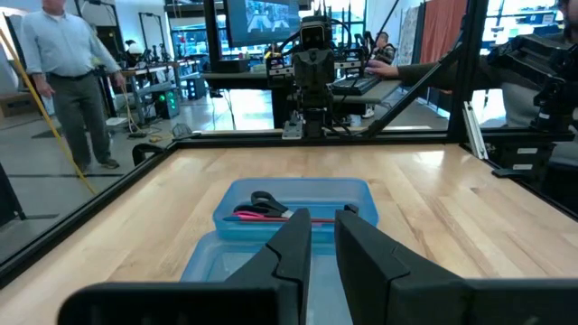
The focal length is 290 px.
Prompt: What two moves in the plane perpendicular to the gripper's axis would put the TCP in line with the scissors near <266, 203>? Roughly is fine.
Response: It's 2in left and 6in down in the gripper's frame.

